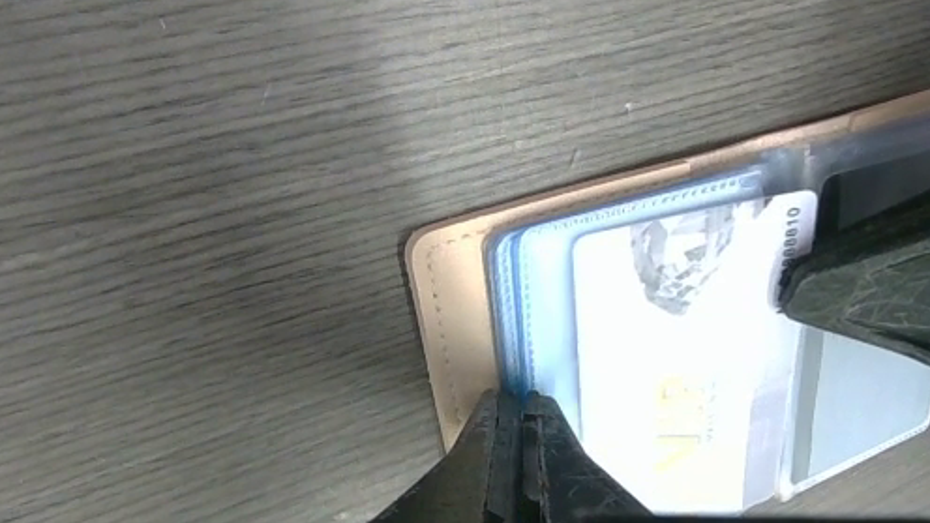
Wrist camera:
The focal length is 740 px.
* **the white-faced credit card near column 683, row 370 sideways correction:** 36 mm right.
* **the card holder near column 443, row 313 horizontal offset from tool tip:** 13 mm left.
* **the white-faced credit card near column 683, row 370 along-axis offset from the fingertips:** 13 mm.
